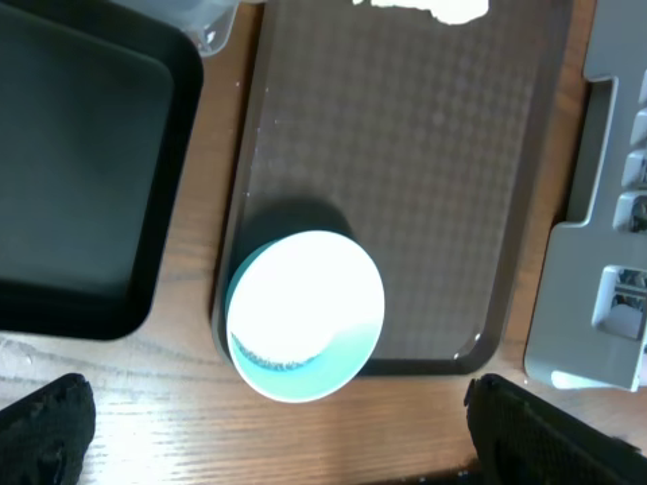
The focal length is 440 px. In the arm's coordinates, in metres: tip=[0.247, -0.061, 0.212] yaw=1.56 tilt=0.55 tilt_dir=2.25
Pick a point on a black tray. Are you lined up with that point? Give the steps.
Black tray: pixel (23, 99)
Spot straight below the gripper: (140, 259)
Error right in the image ~ -0.063 m
Error up in the image ~ 0.097 m
Image right, in the arm's axes = (cos(yaw), sin(yaw)) = (cos(1.56), sin(1.56)) = (0.011, 1.000)
Image up, in the arm's axes = (-sin(yaw), cos(yaw)) = (-1.000, 0.011)
Move = error right * image right + error up * image up = -0.063 * (0.011, 1.000) + 0.097 * (-1.000, 0.011) = (-0.098, -0.062) m
Goal = tip + move = (0.247, -0.061) + (-0.098, -0.062) = (0.149, -0.123) m
Length of the move = sqrt((-0.098)**2 + (-0.062)**2) = 0.116 m
Lined up (within 0.02 m)? 0.116 >= 0.02, so no
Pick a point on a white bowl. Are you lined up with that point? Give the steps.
White bowl: pixel (305, 287)
Spot straight below the gripper: (140, 259)
Error right in the image ~ 0.118 m
Error up in the image ~ -0.027 m
Image right, in the arm's axes = (cos(yaw), sin(yaw)) = (cos(1.56), sin(1.56)) = (0.011, 1.000)
Image up, in the arm's axes = (-sin(yaw), cos(yaw)) = (-1.000, 0.011)
Move = error right * image right + error up * image up = 0.118 * (0.011, 1.000) + (-0.027) * (-1.000, 0.011) = (0.028, 0.118) m
Goal = tip + move = (0.247, -0.061) + (0.028, 0.118) = (0.275, 0.057) m
Length of the move = sqrt(0.028**2 + 0.118**2) = 0.121 m
Lined up (within 0.02 m)? 0.121 >= 0.02, so no
